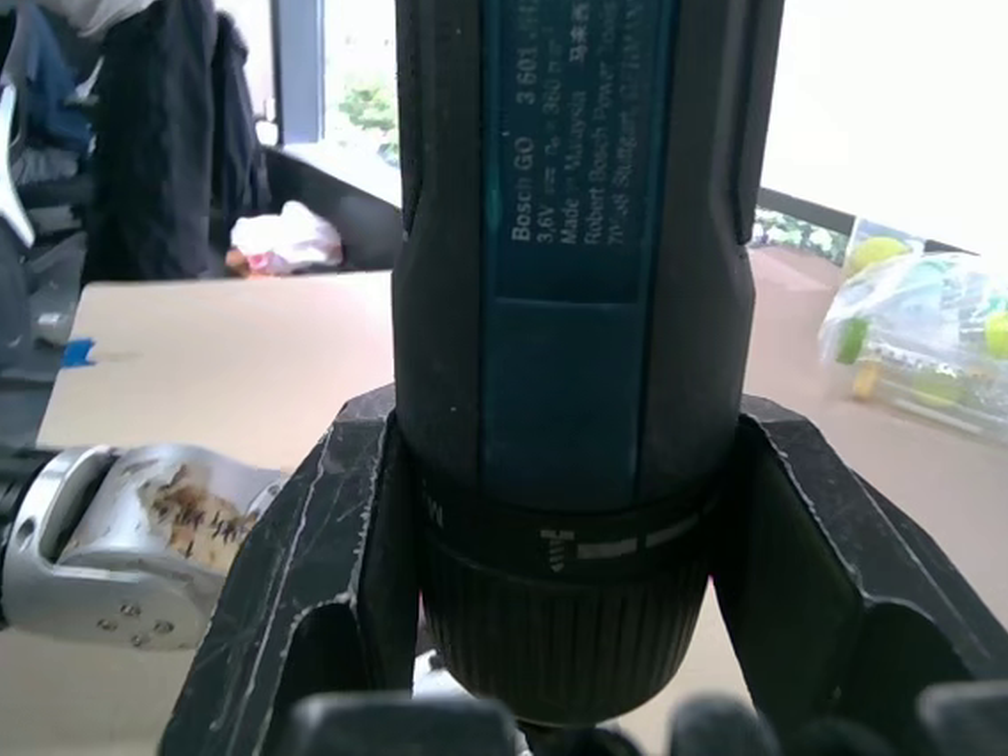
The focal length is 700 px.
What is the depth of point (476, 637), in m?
0.079
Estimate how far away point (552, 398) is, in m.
0.065
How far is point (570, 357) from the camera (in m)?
0.064
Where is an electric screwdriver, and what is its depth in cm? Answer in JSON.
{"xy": [588, 47], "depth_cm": 5.7}
